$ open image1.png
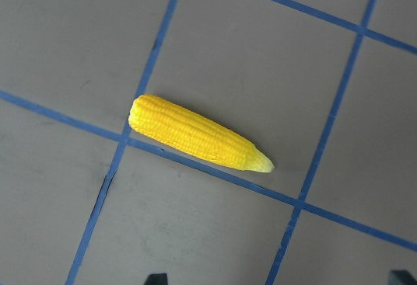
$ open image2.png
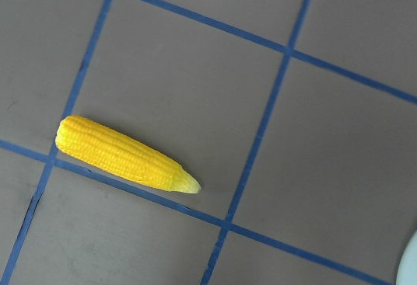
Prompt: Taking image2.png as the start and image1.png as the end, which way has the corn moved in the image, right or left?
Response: right

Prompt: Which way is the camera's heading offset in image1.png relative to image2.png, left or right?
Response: left

